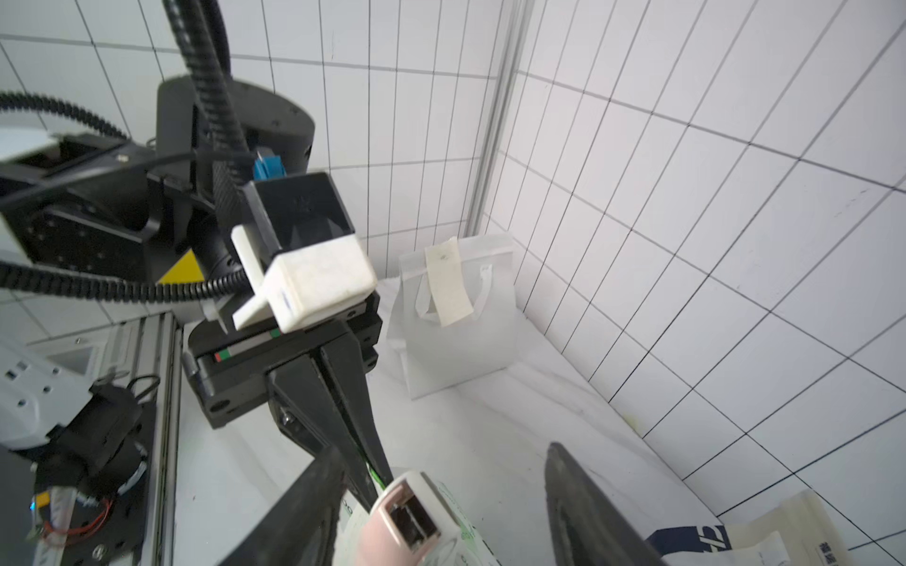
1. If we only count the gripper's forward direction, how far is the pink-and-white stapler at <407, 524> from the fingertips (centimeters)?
0.8 cm.
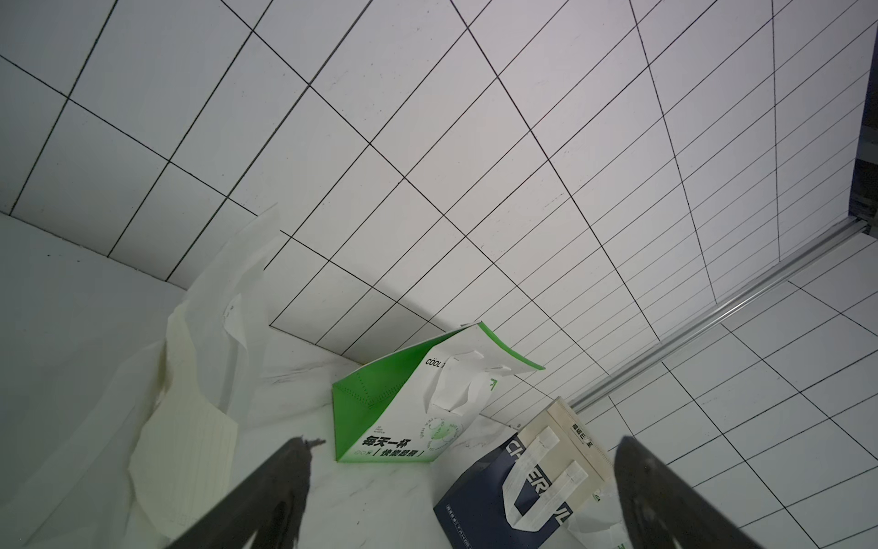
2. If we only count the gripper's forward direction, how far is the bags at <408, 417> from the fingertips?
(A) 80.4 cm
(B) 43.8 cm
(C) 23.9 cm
(C)
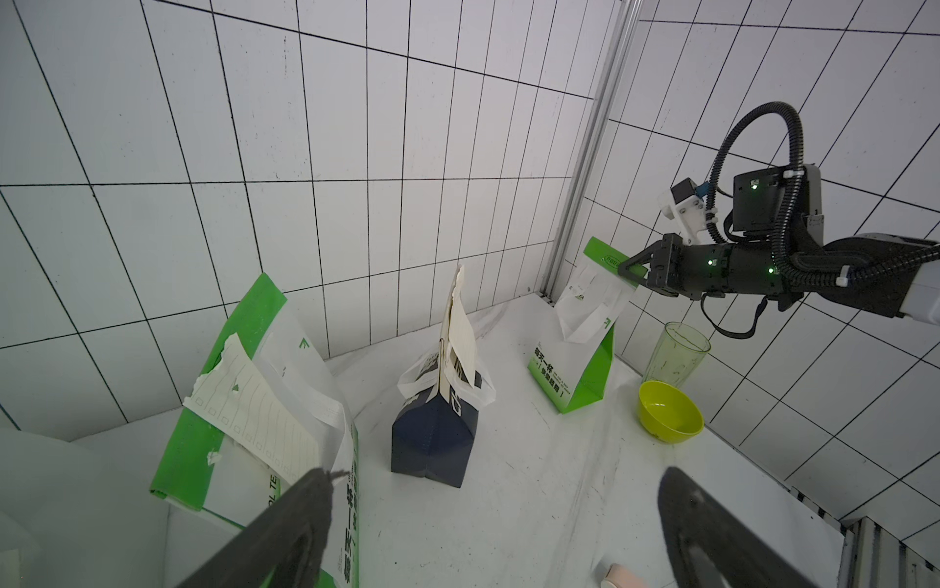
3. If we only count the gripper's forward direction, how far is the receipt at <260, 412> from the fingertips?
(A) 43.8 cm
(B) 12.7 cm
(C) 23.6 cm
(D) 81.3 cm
(B)
